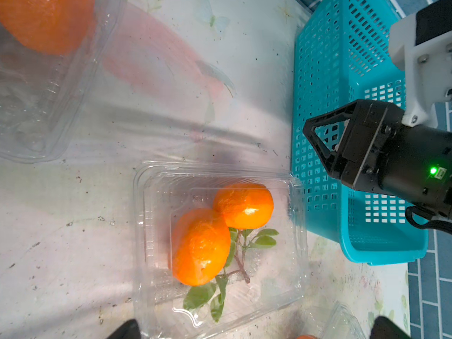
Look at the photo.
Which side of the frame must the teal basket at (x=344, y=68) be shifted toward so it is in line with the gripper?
left
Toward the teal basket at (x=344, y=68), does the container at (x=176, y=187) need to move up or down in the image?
up
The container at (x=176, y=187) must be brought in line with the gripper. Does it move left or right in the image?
right
